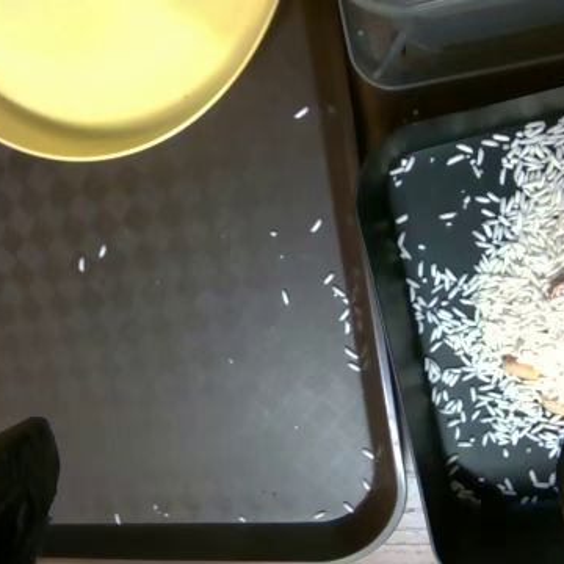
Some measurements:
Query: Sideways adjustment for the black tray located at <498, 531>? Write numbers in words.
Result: right by nine centimetres
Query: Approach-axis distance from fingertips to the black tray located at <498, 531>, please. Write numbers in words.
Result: nine centimetres
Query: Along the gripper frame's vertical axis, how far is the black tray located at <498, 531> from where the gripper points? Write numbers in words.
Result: down by thirteen centimetres
